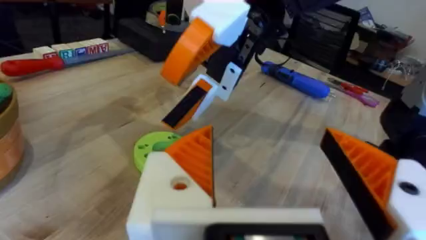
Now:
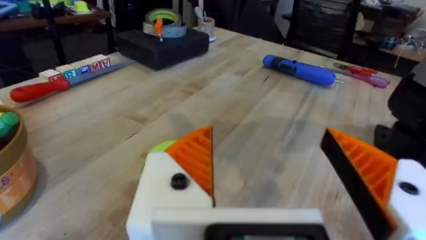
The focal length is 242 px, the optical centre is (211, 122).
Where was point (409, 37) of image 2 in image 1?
[399, 62]
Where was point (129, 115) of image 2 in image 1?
[124, 103]
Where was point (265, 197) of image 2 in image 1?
[254, 199]
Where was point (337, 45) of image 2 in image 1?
[331, 61]
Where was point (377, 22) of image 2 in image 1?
[370, 44]
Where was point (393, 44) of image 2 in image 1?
[383, 67]
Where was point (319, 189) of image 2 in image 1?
[307, 197]
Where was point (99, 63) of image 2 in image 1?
[97, 46]
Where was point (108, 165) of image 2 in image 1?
[99, 151]
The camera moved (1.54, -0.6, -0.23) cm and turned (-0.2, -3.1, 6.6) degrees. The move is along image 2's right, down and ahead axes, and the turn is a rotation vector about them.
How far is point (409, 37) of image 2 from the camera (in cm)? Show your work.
In image 1: (399, 62)
Lens distortion: small
Without the rotation = (399, 62) rotated by (0.2, 3.1, -6.6) degrees = (412, 35)
Parallax in x = 412 - 409 = 3 px, too small to triangulate
Estimated depth ≈ 166.1 cm
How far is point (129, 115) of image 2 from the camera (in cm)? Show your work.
In image 1: (124, 103)
Lens distortion: small
Without the rotation = (124, 103) rotated by (0.2, 3.1, -6.6) degrees = (137, 112)
Parallax in x = 137 - 129 = 8 px, too small to triangulate
Estimated depth ≈ 47.2 cm
